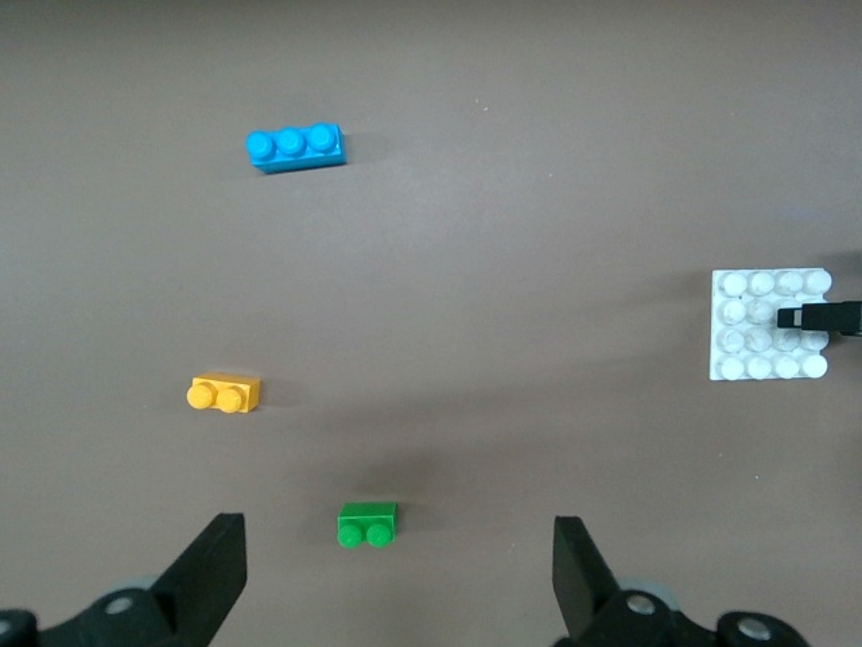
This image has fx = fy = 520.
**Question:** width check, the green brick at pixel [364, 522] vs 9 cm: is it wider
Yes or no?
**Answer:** no

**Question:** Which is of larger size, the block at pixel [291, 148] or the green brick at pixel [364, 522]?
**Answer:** the block

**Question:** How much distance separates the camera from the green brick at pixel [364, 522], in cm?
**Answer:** 58.1 cm

